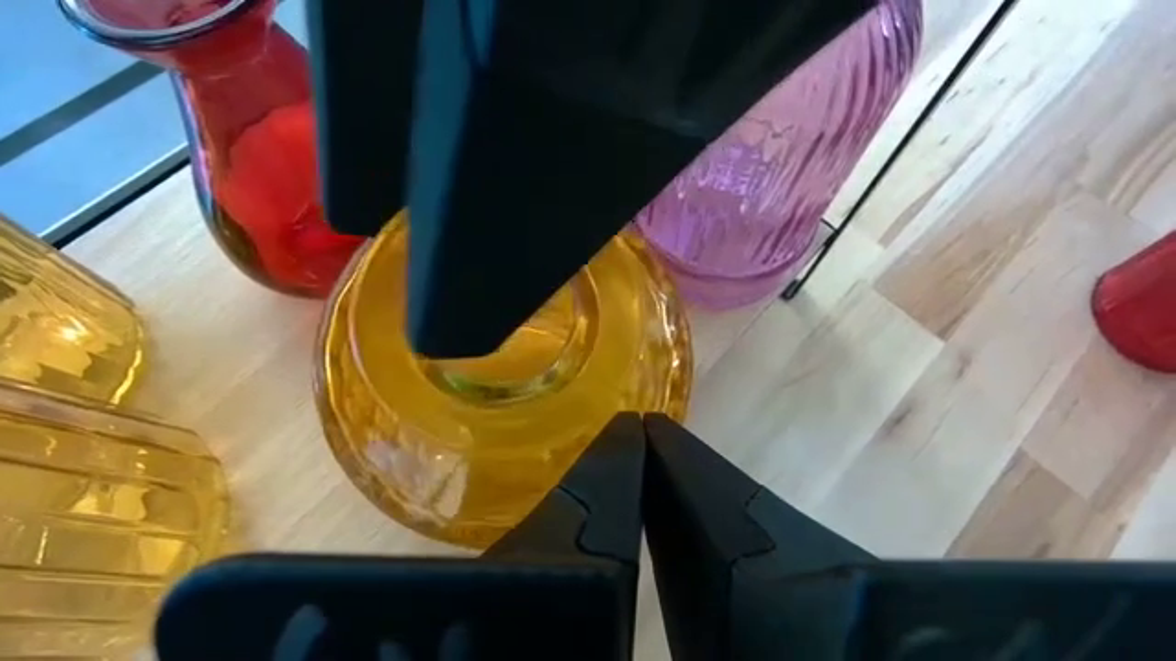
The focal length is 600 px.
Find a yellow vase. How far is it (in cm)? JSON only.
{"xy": [460, 434], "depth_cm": 10.2}
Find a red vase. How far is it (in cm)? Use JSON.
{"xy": [230, 56], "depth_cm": 12.5}
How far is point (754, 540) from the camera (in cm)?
6.2
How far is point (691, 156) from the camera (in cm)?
6.1
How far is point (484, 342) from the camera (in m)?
0.072
